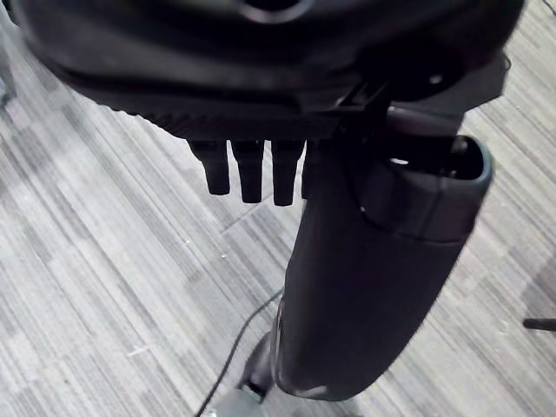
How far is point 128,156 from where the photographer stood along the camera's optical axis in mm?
674

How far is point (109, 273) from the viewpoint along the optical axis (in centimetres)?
60.8

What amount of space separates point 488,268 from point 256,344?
59.2cm

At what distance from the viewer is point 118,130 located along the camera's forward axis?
0.69 metres

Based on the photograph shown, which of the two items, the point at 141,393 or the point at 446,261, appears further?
the point at 141,393

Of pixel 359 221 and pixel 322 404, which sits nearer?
pixel 359 221

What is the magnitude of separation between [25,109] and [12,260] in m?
0.40

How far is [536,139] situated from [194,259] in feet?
3.32

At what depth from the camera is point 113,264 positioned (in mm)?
613

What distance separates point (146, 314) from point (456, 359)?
0.71 meters

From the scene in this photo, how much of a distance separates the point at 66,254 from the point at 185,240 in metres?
0.27

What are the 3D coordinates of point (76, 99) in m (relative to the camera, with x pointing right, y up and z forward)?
(-0.571, 0.320, 0.700)

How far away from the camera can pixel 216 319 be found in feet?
1.94

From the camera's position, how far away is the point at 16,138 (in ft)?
2.18

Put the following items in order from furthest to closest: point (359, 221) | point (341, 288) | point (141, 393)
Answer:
point (141, 393), point (341, 288), point (359, 221)

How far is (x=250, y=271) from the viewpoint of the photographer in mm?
623

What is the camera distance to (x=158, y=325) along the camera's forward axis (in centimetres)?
58.3

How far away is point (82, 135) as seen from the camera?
0.68m

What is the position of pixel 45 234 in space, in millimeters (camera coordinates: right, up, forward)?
(-577, -38, 617)

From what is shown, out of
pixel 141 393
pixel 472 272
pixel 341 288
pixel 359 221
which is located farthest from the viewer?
pixel 472 272

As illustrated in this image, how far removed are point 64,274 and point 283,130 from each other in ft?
2.49

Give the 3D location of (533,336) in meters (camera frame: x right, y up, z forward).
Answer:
(0.585, -0.283, 0.624)

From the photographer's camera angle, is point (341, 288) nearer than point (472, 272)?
Yes
